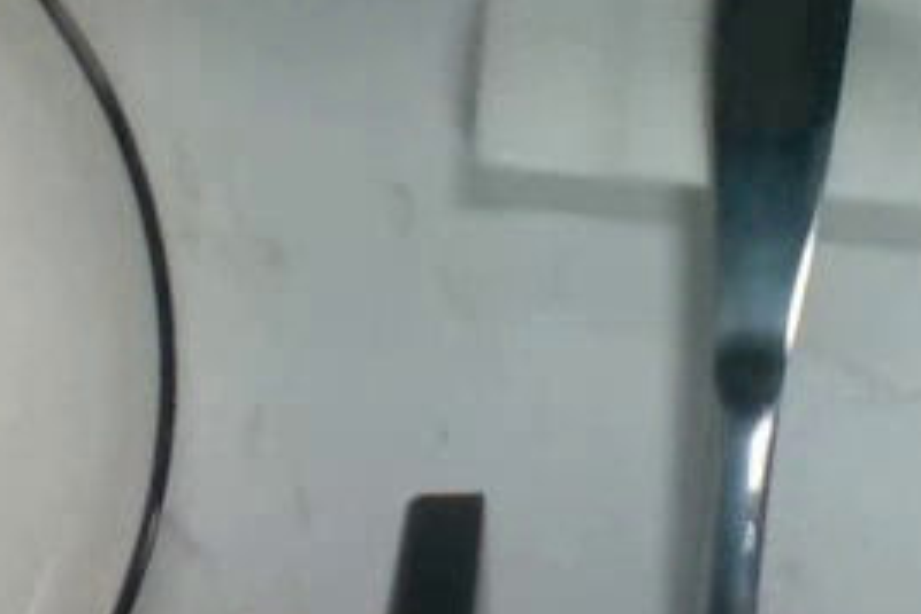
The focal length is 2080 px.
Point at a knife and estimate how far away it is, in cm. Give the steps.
Pixel: (791, 46)
Edges: (707, 164), (827, 179)
Size in pixels = √((827 - 707)² + (179 - 164)²) = 121 px
Physical size ≈ 1.8 cm
Depth = focal length × physical size / size in pixels = 2080 × 1.8 / 121 = 30.9 cm
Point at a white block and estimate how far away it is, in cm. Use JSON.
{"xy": [595, 74], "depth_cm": 30.1}
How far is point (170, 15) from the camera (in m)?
0.317
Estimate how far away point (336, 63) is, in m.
0.315
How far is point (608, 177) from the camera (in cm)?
30.2
